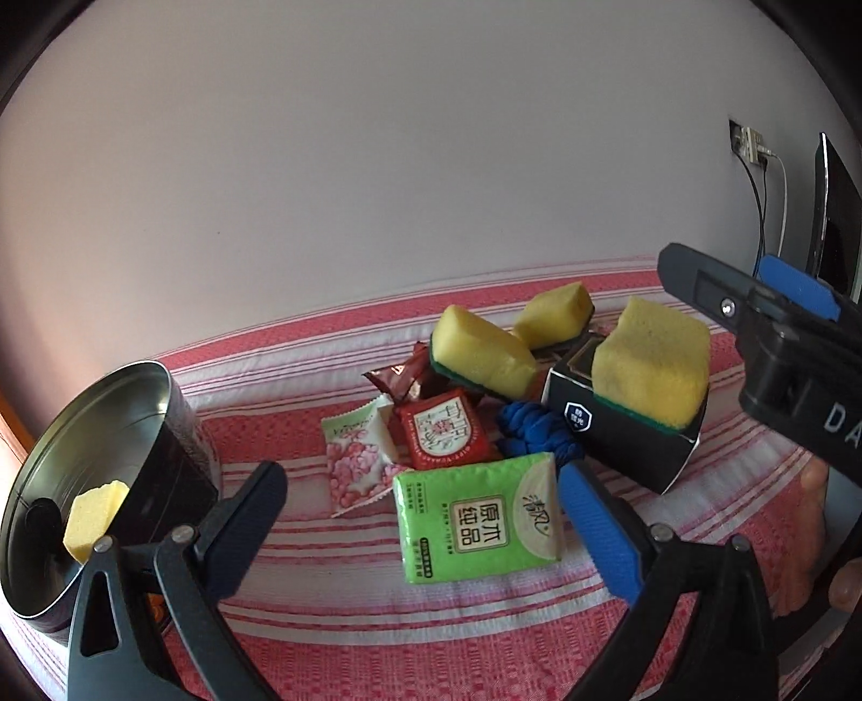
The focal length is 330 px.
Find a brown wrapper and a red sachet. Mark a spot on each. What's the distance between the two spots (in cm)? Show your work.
Brown wrapper: pixel (402, 378), depth ≈ 18.5 cm
Red sachet: pixel (445, 432), depth ≈ 14.2 cm
Gap in the image plane ≈ 3.1 cm
Depth gap = 18.5 - 14.2 = 4.3 cm
Straight-line distance = √(gap in the image plane² + depth gap²) = √(3.1² + 4.3²) = 5.3 cm
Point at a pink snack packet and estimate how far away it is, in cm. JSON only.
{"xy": [353, 464], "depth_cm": 15.2}
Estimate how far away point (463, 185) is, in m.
0.338
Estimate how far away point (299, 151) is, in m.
0.286
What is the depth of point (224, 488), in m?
0.159
